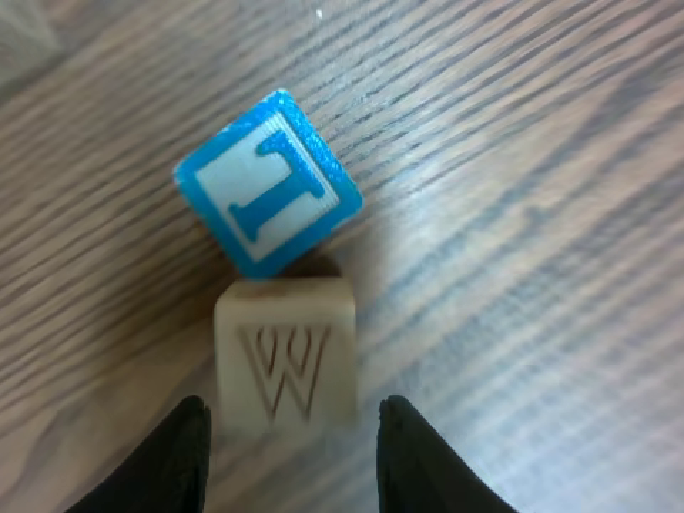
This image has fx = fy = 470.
- distance camera to the block @ (267, 185) (inches): 3.7
- the block @ (267, 185) - width (inches): 1.1
